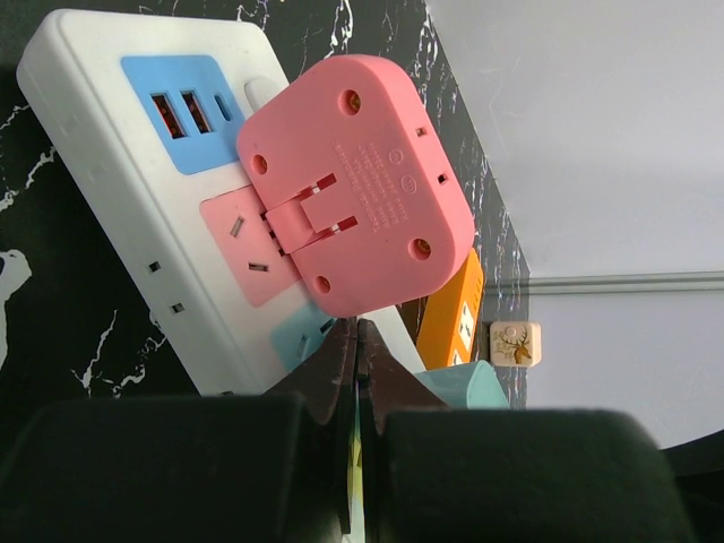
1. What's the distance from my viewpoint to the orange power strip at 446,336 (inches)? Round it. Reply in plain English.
From the lens, the orange power strip at 446,336 is about 14 in away.
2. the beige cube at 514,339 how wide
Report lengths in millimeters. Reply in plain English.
In reality, the beige cube at 514,339 is 61 mm wide.
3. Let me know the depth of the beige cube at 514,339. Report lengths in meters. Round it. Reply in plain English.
The range from the camera to the beige cube at 514,339 is 0.56 m.
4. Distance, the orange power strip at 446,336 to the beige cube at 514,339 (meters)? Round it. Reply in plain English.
In the real scene, the orange power strip at 446,336 and the beige cube at 514,339 are separated by 0.24 m, point to point.
